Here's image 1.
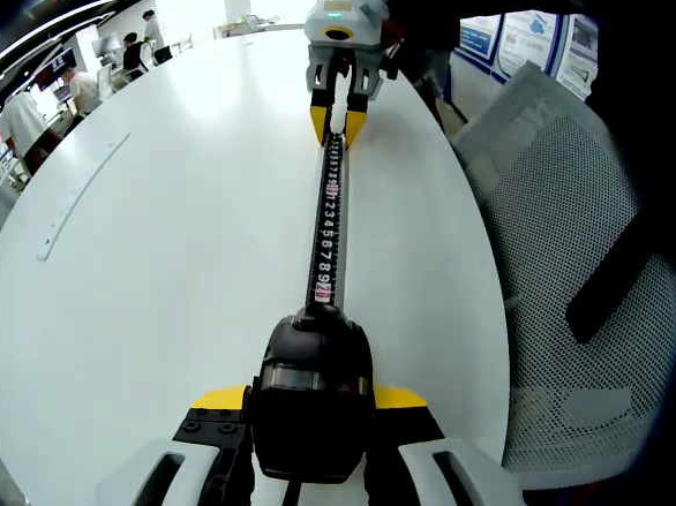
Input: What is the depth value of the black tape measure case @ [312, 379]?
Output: About 7.0 centimetres
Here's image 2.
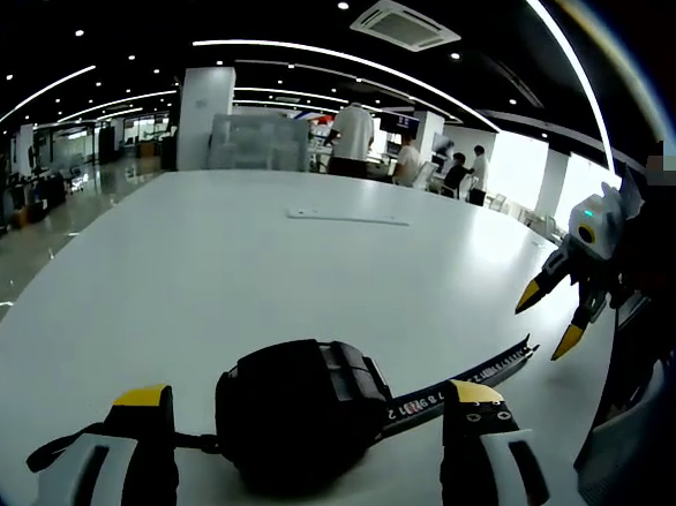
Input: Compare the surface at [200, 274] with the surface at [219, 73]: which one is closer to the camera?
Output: The surface at [200, 274]
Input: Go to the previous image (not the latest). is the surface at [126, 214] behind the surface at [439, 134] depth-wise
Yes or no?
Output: No
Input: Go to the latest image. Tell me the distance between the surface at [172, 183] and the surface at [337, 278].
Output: About 63.8 centimetres
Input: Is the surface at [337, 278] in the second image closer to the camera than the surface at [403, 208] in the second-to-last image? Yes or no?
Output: No
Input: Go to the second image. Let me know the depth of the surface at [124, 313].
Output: About 16.8 centimetres
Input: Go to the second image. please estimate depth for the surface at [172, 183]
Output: About 60.6 centimetres
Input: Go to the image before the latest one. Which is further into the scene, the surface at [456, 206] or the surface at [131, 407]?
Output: The surface at [456, 206]
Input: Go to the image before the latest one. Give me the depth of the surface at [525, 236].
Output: About 21.7 centimetres
